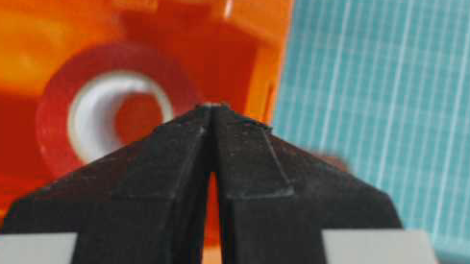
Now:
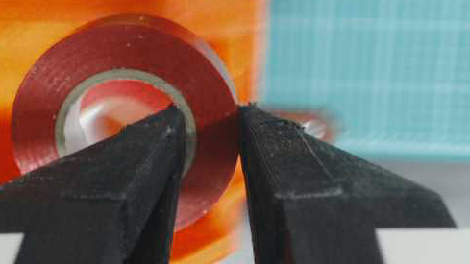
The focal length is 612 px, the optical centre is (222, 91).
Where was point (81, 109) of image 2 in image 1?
moved
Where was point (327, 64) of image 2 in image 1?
[320, 144]
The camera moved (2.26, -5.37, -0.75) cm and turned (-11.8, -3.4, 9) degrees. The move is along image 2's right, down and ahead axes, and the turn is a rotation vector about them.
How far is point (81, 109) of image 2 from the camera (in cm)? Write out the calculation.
In image 1: it moved, so can't triangulate
Estimated depth ≈ 14.9 cm
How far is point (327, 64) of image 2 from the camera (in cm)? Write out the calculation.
In image 1: (320, 144)
Lens distortion: small
Without the rotation = (320, 144) rotated by (11.8, 3.4, -9) degrees = (356, -1)
Shift in y = -1 − 64 = -65 px
Pixels from centre = -1 − 91 = -92 px
Depth = (focal length × move down − pixels from centre × move ahead) ÷ shift = (612 × (-5.37) − (-92) × (-0.75)) ÷ (-65) = (-3286.44 − 69) ÷ (-65) = -3355.44 ÷ (-65) = 51.6 cm
